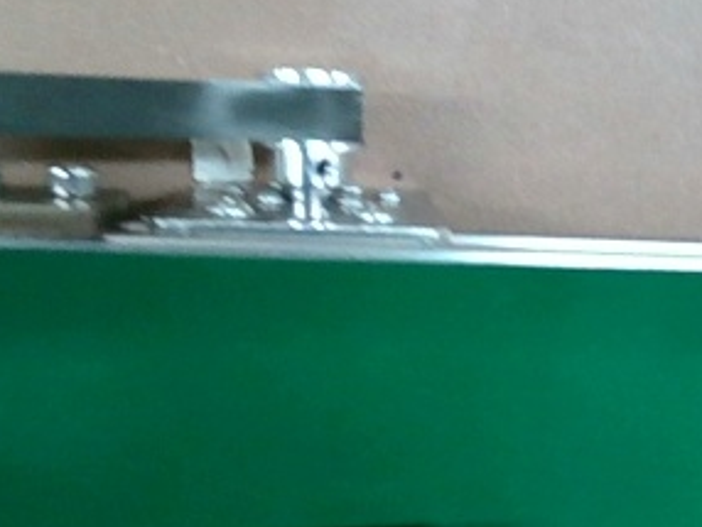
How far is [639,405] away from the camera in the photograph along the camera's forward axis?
161 millimetres

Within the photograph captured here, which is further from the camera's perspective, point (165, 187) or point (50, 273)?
point (165, 187)

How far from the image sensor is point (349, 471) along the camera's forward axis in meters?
0.162

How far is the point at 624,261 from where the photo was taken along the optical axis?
6.21 inches

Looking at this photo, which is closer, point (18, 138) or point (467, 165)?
point (18, 138)

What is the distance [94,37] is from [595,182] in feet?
0.384

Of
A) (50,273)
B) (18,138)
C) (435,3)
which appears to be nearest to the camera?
(50,273)

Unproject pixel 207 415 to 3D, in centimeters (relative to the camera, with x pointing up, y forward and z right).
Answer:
(-2.6, 16.0, -2.4)

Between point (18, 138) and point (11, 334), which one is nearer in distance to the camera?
point (11, 334)

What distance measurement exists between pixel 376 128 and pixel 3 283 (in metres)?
0.096

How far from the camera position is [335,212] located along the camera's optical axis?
0.619ft

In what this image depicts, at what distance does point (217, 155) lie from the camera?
20.8 centimetres

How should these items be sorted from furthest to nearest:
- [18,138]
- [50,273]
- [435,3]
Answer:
1. [435,3]
2. [18,138]
3. [50,273]

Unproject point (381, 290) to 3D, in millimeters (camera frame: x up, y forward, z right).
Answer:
(-5, 156, 5)

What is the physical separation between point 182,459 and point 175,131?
0.194 ft

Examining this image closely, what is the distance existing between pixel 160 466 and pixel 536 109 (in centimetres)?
11.9

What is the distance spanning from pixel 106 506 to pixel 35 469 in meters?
0.013

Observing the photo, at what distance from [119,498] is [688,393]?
100mm

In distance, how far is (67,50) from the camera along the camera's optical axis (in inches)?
8.58

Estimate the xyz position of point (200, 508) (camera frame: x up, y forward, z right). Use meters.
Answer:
(-0.042, 0.163, -0.026)

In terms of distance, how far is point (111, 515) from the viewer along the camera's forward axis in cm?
16.3

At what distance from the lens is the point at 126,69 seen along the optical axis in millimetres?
219

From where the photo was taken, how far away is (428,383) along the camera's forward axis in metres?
0.160
